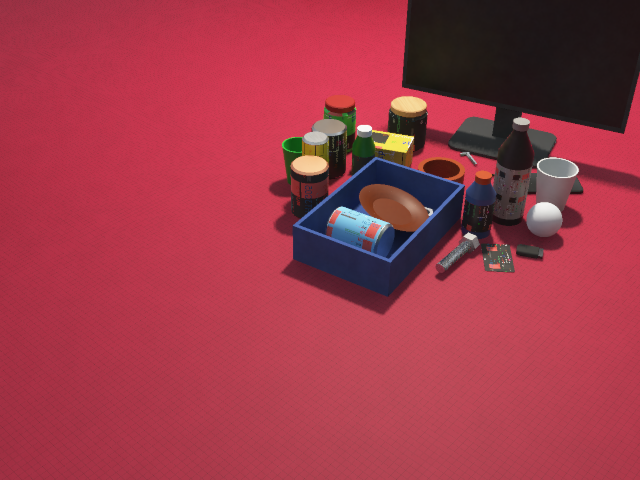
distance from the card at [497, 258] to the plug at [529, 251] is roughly 0.06 metres
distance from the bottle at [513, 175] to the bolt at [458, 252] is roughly 0.19 metres
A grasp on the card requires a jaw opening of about 0.05 metres.
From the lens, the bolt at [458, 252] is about 1.48 metres away.
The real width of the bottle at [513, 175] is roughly 0.07 metres.
